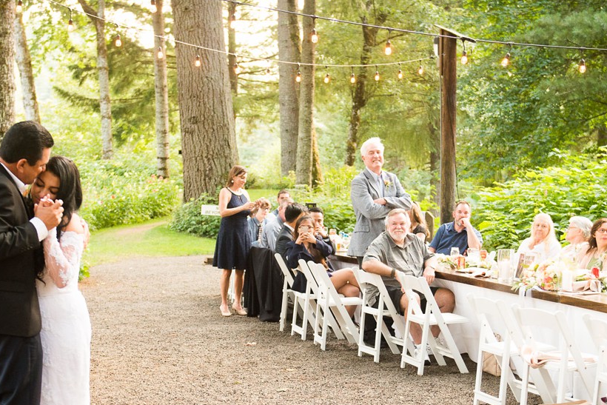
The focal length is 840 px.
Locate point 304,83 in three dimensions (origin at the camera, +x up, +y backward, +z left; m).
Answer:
(3.04, -21.76, -0.03)

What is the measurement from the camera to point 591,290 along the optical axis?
662cm

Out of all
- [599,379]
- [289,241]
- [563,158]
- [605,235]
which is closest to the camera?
[599,379]

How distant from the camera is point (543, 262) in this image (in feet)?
23.3

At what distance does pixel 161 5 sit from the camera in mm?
24448

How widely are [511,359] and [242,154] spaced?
4818 cm

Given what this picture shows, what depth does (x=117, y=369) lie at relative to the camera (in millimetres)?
7522

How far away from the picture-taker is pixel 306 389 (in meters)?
6.79

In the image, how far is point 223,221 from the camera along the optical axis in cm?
1034

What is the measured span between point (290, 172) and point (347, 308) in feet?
49.2

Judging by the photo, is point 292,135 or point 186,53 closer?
point 186,53

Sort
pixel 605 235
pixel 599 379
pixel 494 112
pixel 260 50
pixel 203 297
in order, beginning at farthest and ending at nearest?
pixel 260 50, pixel 494 112, pixel 203 297, pixel 605 235, pixel 599 379

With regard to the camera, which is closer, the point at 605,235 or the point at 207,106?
the point at 605,235

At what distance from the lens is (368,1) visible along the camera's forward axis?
2451 cm

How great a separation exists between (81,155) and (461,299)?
84.3 ft

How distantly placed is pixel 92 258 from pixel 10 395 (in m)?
12.1

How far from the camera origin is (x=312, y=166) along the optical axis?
22963 mm

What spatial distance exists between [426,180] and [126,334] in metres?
20.6

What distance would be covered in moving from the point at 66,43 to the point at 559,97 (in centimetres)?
1887

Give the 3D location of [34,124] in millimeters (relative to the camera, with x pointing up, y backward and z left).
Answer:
(340, -3770, 1186)

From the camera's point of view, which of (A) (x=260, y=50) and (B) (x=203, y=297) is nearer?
(B) (x=203, y=297)

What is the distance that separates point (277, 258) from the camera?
31.1 feet

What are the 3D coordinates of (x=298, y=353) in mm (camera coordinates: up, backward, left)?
(-1484, -8201, 47)
